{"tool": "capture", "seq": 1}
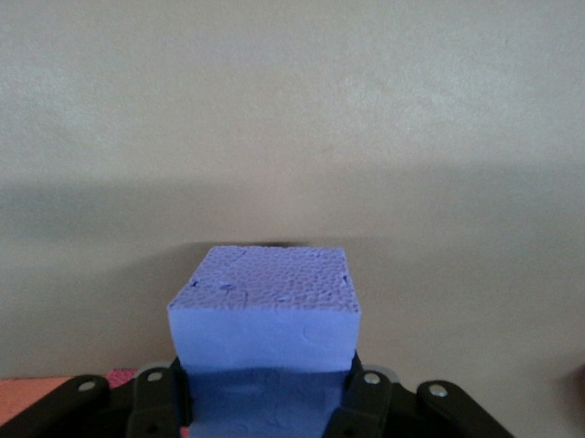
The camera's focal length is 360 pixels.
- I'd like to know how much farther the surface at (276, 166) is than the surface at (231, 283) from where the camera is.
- Around 2.3 inches, I think.
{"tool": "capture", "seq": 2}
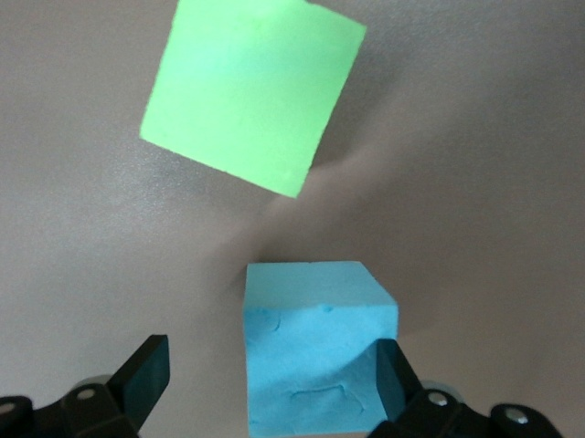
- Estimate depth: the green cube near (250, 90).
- Approximately 4.6 inches.
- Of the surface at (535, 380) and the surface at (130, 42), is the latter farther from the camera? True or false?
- False.
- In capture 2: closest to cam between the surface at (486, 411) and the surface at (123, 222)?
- Closer: the surface at (123, 222)
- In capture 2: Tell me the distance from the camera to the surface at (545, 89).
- Close to 6.8 inches.
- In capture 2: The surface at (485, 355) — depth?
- 8.3 inches from the camera.
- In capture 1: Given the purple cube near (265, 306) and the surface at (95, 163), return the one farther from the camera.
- The more distant is the surface at (95, 163).
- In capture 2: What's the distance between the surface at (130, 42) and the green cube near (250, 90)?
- It's about 3.6 inches.
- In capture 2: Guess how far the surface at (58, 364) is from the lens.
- About 8.4 inches from the camera.
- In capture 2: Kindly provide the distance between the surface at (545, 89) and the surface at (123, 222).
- Just about 8.9 inches.
